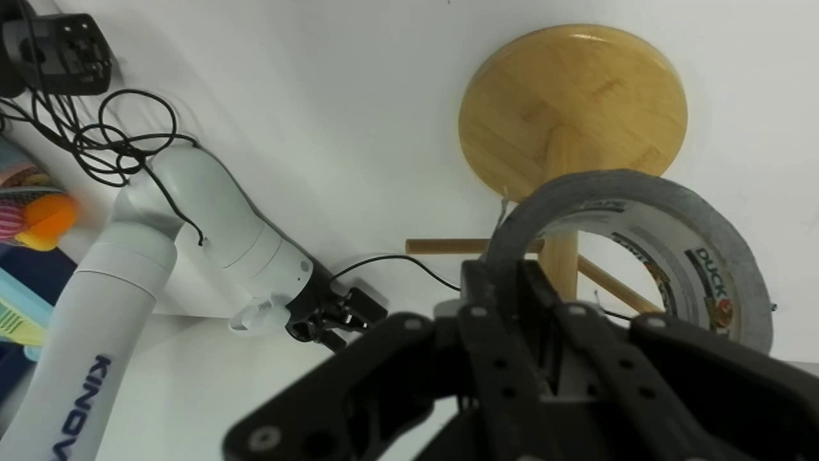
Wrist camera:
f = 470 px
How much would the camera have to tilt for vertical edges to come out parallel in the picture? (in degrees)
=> 40
